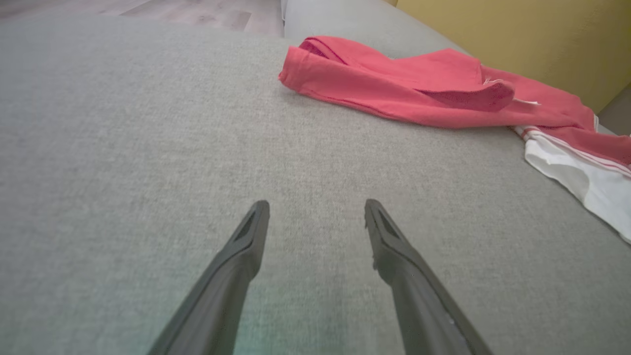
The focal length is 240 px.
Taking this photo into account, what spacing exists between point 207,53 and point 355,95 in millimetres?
159

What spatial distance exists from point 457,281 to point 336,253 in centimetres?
7.2

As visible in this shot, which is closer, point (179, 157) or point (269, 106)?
point (179, 157)

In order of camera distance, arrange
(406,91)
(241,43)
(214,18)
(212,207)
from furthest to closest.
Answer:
(214,18) → (241,43) → (406,91) → (212,207)

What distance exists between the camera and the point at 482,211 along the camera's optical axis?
170 mm

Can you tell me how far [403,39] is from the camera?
613 mm

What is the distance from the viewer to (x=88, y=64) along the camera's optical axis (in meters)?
0.194

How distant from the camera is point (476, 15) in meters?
0.788

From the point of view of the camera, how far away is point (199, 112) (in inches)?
6.85

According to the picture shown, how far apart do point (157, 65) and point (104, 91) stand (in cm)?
5.5

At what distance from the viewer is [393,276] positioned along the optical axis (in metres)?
0.080

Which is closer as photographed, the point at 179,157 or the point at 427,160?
the point at 179,157

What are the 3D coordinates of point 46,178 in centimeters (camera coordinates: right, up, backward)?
(-14.2, 0.6, -12.1)

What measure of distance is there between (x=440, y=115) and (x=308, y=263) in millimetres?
181

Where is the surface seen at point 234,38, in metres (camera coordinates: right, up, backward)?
(-0.100, 0.188, -0.297)

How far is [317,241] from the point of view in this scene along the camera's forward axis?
5.20 inches

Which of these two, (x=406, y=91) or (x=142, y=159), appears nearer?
(x=142, y=159)

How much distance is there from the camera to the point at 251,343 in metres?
0.102

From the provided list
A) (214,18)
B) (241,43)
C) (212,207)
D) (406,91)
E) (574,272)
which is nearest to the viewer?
(212,207)

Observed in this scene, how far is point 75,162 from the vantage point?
129 millimetres

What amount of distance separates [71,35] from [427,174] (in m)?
0.374

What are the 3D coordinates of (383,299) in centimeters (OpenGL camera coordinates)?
(3.5, -5.6, -12.3)

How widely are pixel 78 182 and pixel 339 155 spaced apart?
0.152m
